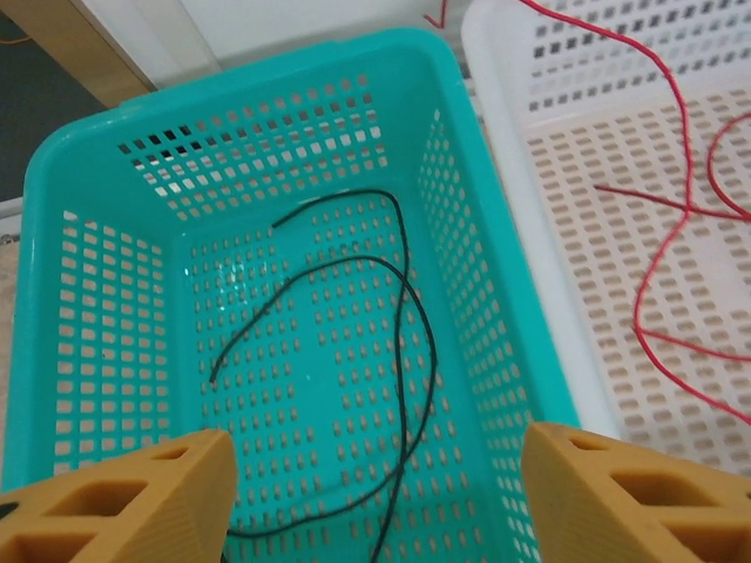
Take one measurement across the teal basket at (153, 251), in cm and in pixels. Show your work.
Physical size ≈ 29.1 cm
Edge pixels: (284, 521), (321, 44)
Apparent size = √((321 - 284)² + (521 - 44)²) = 478 px
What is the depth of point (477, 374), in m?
0.270
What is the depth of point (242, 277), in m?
0.343
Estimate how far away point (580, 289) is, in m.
0.294
